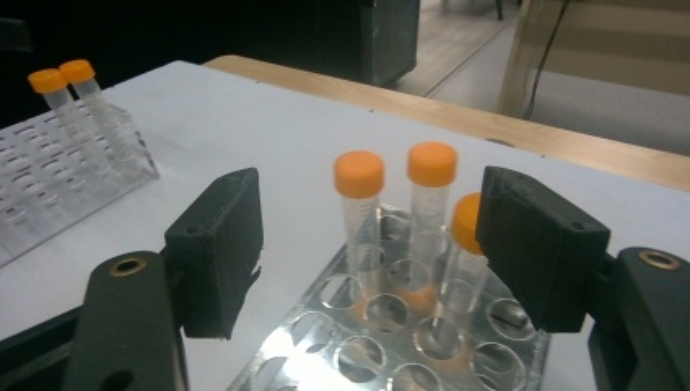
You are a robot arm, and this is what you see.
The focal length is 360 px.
> Tell me the distance from the viewpoint to the orange cap located at (x=358, y=166). Report lengths in inches.
roughly 5.6 inches
> Edge to edge, how wide is the orange cap located at (x=358, y=166)? Report lengths in inches.
roughly 0.7 inches
> depth of the orange-capped tube located at (x=432, y=155)
Report lengths in inches.
roughly 5.8 inches
